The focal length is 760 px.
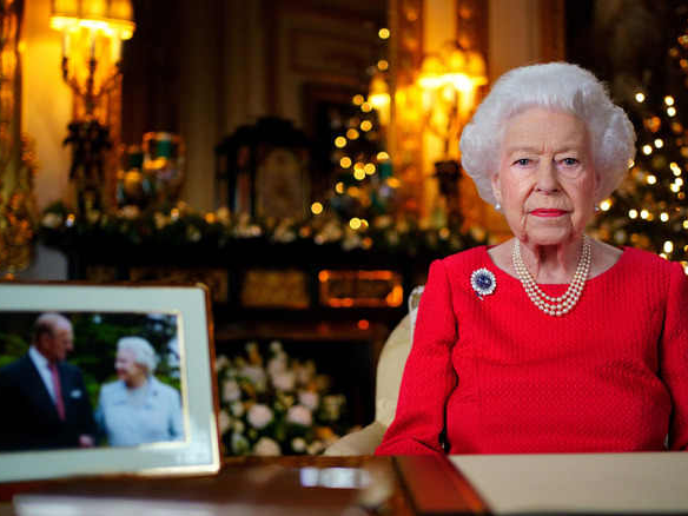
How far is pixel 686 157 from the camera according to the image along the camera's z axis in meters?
3.70

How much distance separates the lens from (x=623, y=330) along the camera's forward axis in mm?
1519

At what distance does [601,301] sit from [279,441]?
2176mm

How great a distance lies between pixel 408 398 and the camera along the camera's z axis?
153cm

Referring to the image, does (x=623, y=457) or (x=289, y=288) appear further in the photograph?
(x=289, y=288)

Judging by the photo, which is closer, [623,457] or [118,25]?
[623,457]

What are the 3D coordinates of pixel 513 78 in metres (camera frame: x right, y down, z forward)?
(0.37, -0.39, 1.65)

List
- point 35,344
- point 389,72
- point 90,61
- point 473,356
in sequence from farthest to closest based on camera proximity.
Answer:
point 389,72
point 90,61
point 473,356
point 35,344

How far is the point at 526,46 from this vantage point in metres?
5.25

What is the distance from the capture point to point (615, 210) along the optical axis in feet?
13.1

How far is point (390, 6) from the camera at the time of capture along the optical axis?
4928 mm

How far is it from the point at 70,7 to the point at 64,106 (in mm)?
502

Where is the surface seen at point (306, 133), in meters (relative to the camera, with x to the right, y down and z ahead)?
(-0.22, -0.75, 4.63)

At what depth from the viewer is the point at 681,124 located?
384 centimetres

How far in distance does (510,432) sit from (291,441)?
2136 millimetres

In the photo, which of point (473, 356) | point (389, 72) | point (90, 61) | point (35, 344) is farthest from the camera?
point (389, 72)

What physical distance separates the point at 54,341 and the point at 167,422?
0.55 ft

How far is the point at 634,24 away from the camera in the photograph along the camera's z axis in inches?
196

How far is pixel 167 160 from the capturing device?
13.4 ft

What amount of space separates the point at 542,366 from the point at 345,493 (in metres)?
0.73

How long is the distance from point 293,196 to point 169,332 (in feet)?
11.5

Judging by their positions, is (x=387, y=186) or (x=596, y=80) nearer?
(x=596, y=80)

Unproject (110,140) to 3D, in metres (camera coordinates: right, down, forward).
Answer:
(-1.20, -0.61, 4.00)
